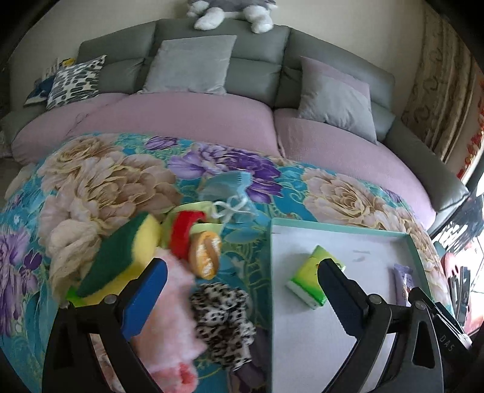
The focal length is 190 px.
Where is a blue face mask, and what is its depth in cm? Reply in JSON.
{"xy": [226, 189], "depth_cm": 22.7}
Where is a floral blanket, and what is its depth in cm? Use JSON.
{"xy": [99, 179], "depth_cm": 25.0}
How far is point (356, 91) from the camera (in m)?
0.622
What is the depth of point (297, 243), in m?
0.233
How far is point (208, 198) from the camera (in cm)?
24.5
